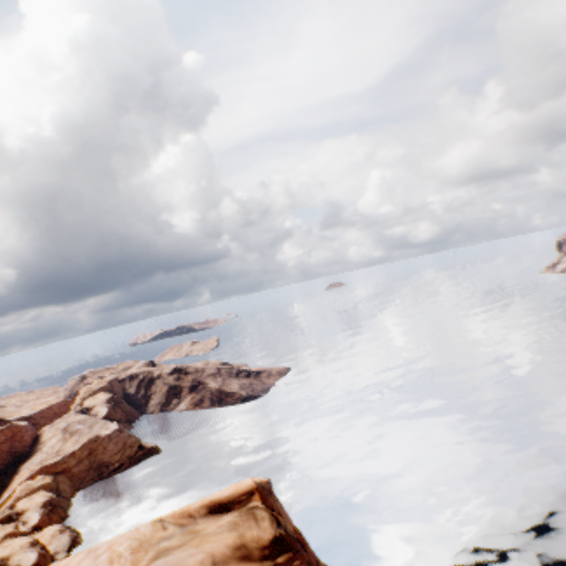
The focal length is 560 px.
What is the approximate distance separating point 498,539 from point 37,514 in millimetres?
56932

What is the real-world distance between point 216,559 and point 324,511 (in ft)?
148

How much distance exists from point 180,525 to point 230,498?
2.43 m

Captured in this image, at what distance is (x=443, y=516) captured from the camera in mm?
52281

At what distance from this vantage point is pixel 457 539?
156ft

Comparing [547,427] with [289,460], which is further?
[289,460]

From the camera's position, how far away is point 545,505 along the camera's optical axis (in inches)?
1983

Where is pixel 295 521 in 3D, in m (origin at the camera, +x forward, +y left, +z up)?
(57.44, -1.34, -26.61)

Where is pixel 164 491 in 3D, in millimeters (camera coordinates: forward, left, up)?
(74368, 16843, -30080)

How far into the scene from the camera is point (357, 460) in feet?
233

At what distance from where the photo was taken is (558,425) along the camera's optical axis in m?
68.8

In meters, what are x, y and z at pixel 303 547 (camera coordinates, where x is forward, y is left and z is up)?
(19.26, -0.78, -9.96)

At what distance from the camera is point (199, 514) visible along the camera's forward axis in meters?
20.1

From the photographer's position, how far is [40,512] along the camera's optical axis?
68.8 meters

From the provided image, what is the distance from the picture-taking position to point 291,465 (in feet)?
243

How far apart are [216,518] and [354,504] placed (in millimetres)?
43413

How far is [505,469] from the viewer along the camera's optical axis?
5976 cm

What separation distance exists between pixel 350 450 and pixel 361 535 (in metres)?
23.7

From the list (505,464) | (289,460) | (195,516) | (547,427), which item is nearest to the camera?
(195,516)

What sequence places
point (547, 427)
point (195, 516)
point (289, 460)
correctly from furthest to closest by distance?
point (289, 460) → point (547, 427) → point (195, 516)

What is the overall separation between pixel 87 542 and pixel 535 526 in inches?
1980

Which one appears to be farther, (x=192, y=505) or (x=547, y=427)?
(x=547, y=427)
